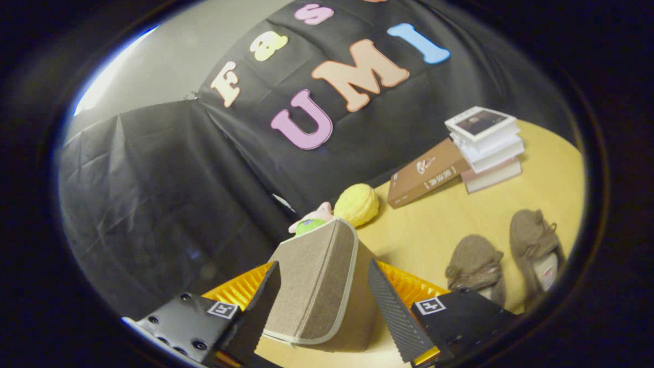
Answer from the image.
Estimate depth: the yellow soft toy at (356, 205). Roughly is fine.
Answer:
0.54 meters.
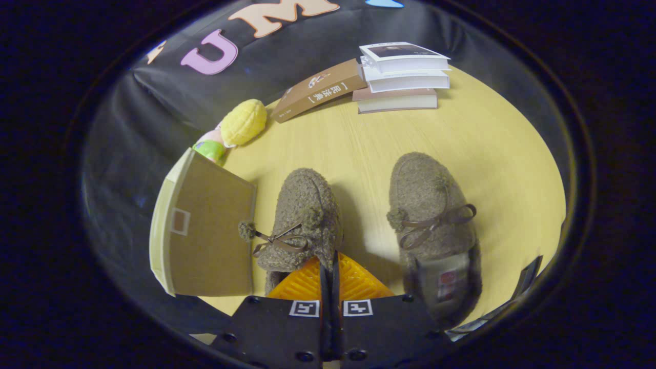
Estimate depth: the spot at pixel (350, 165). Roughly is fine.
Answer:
0.28 meters.
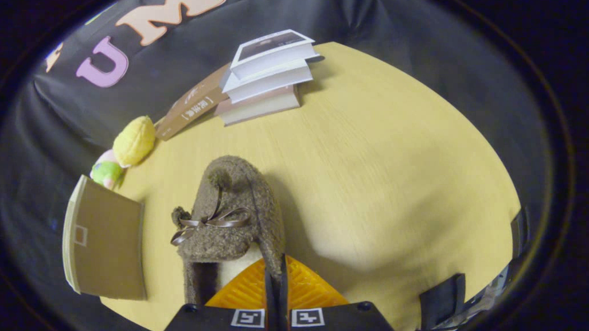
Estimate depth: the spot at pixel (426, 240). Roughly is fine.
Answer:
0.16 meters.
